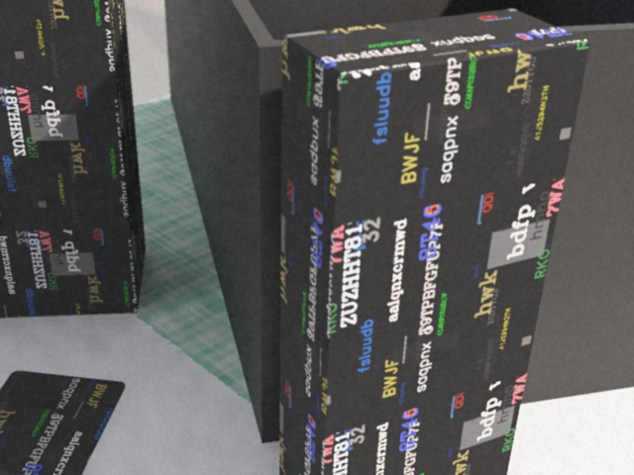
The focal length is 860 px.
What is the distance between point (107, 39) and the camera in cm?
36.3

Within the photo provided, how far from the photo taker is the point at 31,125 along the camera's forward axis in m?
0.379

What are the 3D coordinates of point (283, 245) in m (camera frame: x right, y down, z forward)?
(-0.011, 0.003, 0.283)

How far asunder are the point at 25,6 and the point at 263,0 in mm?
333

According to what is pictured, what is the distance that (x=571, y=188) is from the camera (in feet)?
1.084

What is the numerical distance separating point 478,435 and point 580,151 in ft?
0.371

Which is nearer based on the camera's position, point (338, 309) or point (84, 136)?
point (338, 309)

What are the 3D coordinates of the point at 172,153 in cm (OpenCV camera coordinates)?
(-10.1, -5.9, 60.1)

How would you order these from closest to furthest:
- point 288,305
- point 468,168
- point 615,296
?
point 468,168
point 288,305
point 615,296

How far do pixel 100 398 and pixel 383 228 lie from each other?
188 millimetres

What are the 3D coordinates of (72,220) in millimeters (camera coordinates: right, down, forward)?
(-115, -8, 405)

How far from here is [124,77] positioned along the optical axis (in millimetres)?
407

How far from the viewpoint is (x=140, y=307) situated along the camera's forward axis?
1.445 ft

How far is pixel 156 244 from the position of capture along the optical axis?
494 mm

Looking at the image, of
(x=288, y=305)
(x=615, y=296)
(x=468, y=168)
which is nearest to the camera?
(x=468, y=168)

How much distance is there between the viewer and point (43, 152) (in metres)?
0.386

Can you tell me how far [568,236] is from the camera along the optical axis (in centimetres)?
34.2

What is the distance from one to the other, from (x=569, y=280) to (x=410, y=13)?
400 mm

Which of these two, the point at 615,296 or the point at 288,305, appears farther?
the point at 615,296

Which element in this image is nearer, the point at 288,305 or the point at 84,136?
the point at 288,305

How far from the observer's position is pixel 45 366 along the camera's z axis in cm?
39.9

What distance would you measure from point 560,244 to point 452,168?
11.0cm

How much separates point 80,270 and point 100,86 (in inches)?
3.79
